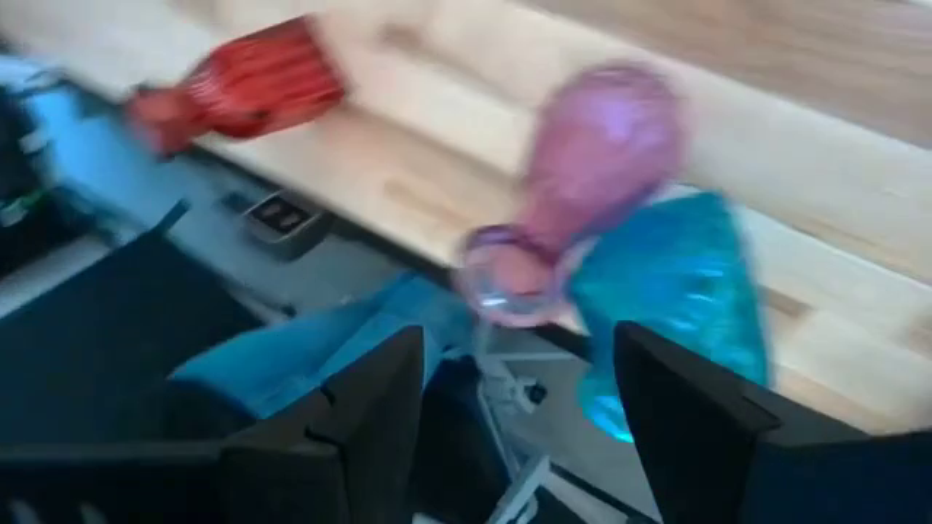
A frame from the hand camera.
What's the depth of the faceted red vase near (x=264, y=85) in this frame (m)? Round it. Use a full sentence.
The range from the camera to the faceted red vase near (x=264, y=85) is 0.26 m.
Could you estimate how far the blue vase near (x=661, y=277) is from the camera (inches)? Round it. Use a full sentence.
Along the camera's viewing axis, the blue vase near (x=661, y=277) is 7 in out.
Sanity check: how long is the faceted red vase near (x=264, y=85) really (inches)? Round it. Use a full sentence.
The true length of the faceted red vase near (x=264, y=85), not its pixel size, is 5 in.
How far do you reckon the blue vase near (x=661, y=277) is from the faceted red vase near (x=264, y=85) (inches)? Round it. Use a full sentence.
The direct distance between the blue vase near (x=661, y=277) and the faceted red vase near (x=264, y=85) works out to 9 in.
